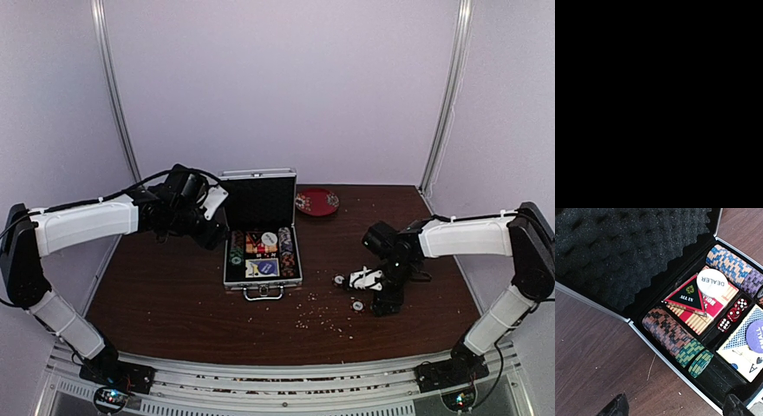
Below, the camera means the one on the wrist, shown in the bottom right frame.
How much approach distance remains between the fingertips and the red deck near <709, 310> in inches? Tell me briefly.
6.0 inches.
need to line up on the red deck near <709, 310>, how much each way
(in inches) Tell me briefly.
The move is 1.9 inches to the right and 0.0 inches up.
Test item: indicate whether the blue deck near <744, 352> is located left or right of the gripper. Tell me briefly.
I'm going with right.
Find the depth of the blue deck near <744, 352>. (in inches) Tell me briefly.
8.1 inches from the camera.
